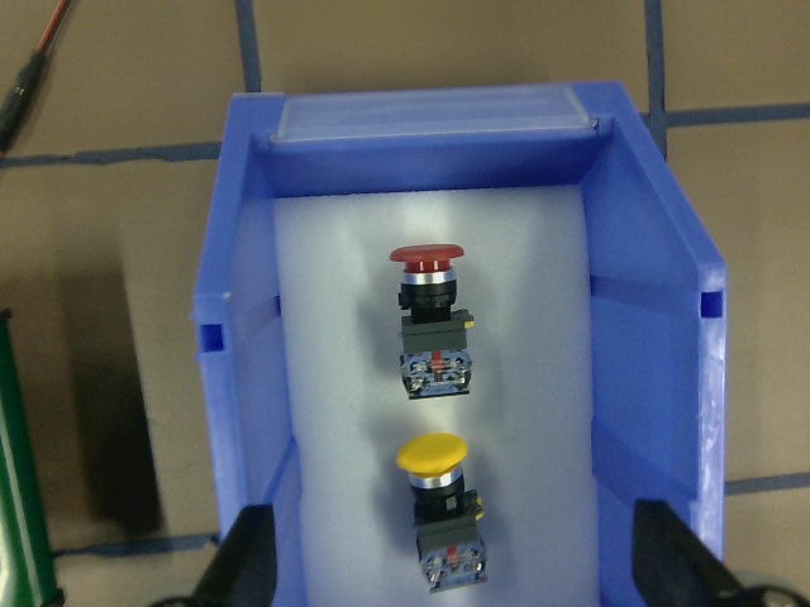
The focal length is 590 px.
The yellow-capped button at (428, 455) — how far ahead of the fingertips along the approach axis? 15.0 centimeters
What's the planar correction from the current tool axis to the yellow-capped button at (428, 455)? left 0.1 centimeters, down 4.0 centimeters
